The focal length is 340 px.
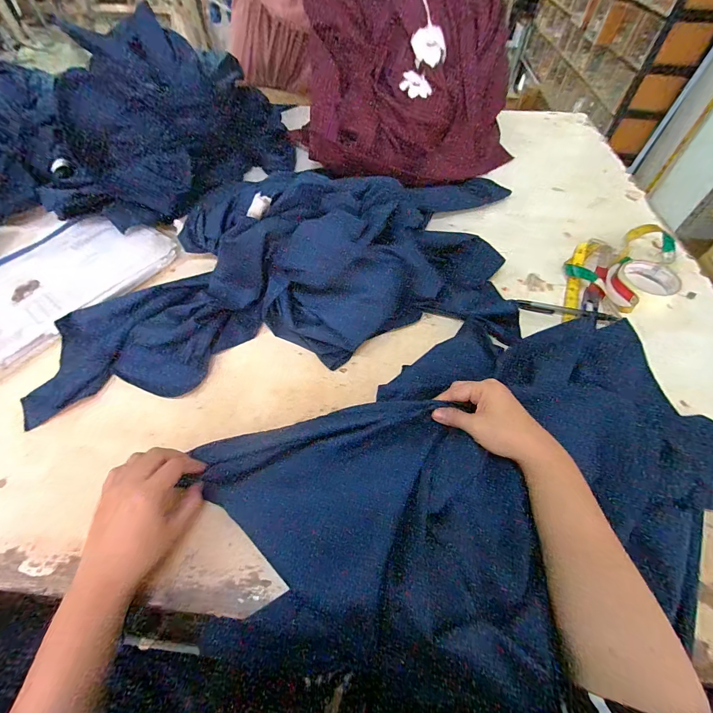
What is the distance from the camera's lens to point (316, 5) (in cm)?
76.2

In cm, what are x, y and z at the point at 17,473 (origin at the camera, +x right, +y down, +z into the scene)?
(-38.0, 13.1, 38.3)

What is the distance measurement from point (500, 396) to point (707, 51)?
6.934ft

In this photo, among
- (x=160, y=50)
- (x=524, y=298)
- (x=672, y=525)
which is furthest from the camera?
(x=160, y=50)

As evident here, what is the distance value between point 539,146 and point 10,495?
1124 mm

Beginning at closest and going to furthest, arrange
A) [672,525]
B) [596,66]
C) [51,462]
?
[672,525] < [51,462] < [596,66]

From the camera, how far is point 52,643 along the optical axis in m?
0.26

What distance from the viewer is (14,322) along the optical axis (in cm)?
49.8

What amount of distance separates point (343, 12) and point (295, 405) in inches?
33.37

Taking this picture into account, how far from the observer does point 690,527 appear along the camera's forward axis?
29.5cm

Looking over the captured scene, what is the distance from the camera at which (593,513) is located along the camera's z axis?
11.50 inches

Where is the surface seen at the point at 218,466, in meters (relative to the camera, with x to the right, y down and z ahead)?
(-0.144, 0.116, 0.357)

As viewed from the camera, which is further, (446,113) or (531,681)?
(446,113)

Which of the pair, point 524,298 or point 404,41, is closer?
point 524,298

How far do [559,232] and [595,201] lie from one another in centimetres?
13.6

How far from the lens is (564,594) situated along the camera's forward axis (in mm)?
272

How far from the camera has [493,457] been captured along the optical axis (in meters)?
0.34

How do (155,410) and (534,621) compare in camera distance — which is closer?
(534,621)

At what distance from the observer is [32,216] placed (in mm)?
668

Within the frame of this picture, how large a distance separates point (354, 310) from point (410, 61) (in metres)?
0.57

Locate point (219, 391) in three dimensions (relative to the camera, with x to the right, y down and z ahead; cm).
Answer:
(-17.9, 4.6, 44.5)

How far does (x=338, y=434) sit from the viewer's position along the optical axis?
379 millimetres

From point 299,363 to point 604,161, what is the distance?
2.804 ft
